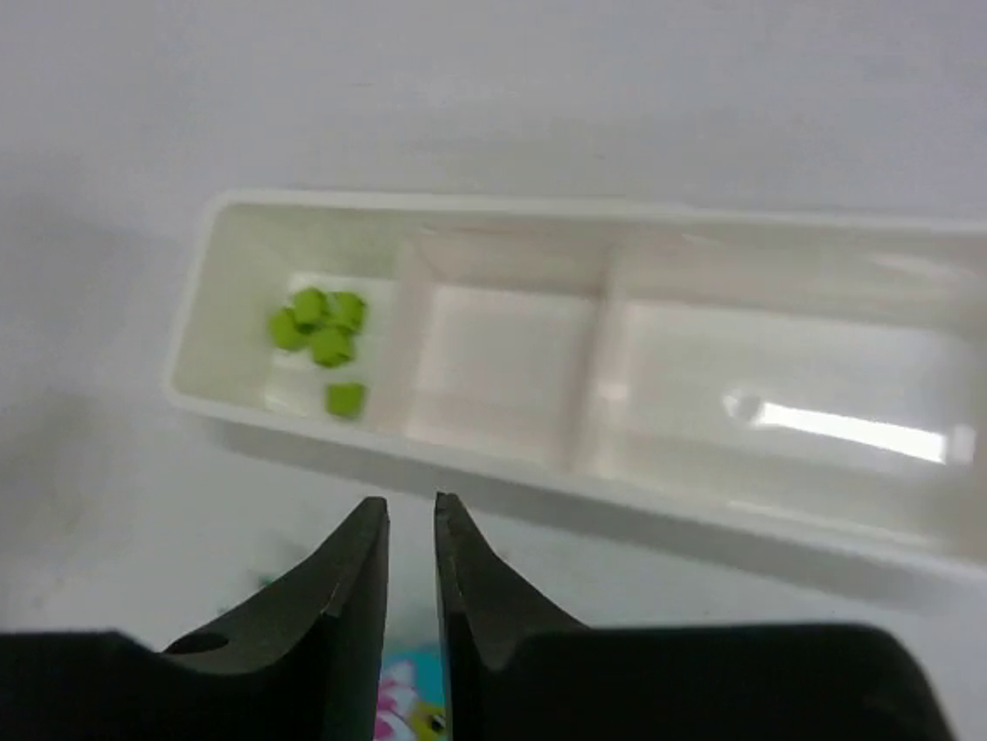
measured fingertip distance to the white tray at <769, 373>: 7 inches
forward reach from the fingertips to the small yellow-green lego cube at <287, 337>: 6 inches
